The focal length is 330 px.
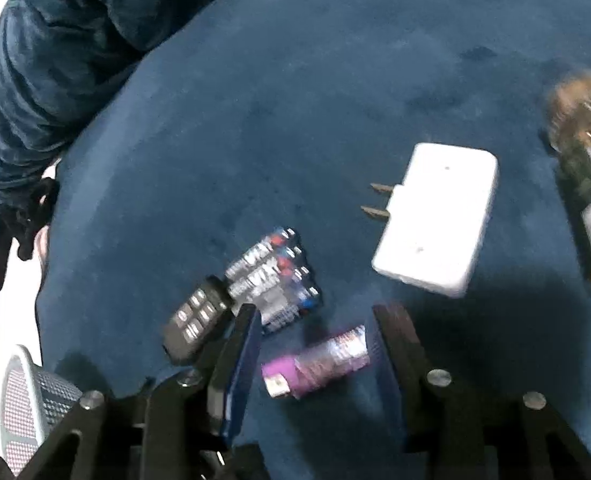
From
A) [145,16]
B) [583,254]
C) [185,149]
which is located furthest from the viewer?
[145,16]

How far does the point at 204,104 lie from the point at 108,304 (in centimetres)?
21.4

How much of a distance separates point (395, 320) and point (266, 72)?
9.61 inches

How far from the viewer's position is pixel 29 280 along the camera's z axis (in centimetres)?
44.8

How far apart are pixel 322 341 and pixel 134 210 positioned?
0.779ft

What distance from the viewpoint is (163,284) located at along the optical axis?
0.236 m

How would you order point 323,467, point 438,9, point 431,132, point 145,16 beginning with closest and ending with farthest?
point 323,467, point 431,132, point 438,9, point 145,16

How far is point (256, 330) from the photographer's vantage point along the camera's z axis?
0.350 feet

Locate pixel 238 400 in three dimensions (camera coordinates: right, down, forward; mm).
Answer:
(-15, 42, 78)

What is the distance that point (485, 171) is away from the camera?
0.405 feet

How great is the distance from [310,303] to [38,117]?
2.090 ft

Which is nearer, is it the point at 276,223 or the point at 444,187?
the point at 444,187

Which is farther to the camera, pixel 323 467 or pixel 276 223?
pixel 276 223

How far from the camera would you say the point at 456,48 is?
171 millimetres

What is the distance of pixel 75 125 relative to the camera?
1.695 ft

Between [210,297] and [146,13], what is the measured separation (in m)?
0.489

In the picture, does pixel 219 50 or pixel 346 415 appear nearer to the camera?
pixel 346 415

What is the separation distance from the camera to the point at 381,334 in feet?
0.319

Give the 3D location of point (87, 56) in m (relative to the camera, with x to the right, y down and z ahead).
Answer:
(-0.359, -0.312, 0.416)

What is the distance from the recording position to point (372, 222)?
165mm

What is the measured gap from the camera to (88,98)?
475 millimetres

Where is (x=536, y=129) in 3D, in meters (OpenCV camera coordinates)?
(0.123, -0.057, 0.129)

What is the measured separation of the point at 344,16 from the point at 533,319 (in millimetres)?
274
